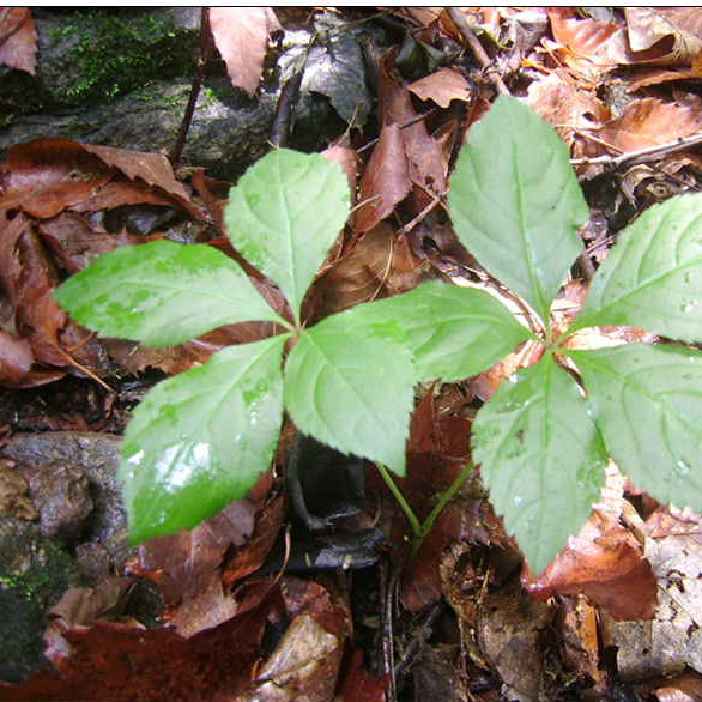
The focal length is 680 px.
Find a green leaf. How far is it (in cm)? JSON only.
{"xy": [161, 292], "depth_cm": 23.7}
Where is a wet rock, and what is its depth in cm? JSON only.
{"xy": [12, 593], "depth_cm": 26.0}
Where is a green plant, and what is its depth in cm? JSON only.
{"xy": [457, 337], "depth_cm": 24.4}
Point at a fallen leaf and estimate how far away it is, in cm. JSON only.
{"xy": [143, 665], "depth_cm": 25.5}
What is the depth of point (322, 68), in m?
0.400
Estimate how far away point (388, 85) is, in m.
0.405
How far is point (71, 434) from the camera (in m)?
0.317
